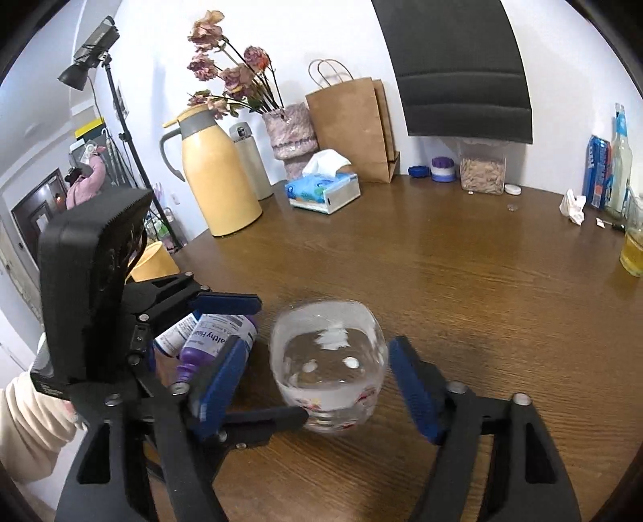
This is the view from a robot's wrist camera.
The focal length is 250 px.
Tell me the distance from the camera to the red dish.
Red dish not found
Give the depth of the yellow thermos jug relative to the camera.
0.465 m
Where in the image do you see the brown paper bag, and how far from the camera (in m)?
(x=353, y=128), 0.518 m
